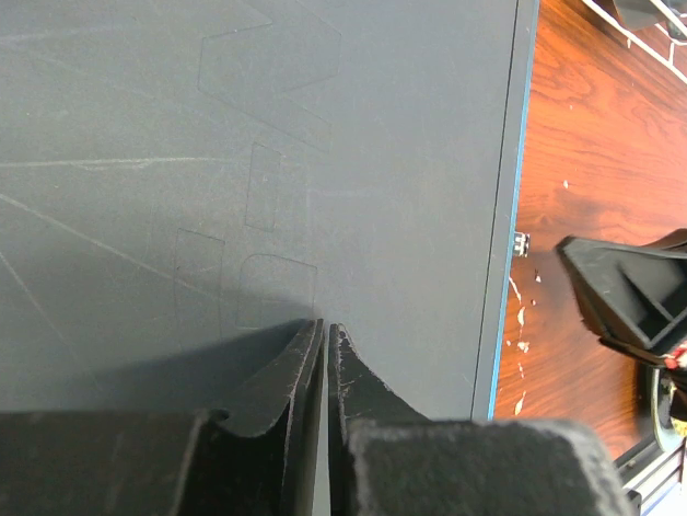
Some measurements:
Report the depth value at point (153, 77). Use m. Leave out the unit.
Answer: 0.110
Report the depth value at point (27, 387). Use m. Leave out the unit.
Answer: 0.099
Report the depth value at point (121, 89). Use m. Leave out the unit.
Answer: 0.106
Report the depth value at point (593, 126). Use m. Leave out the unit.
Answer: 0.364
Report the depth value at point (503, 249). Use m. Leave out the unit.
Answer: 0.219
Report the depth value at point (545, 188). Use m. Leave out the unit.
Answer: 0.322
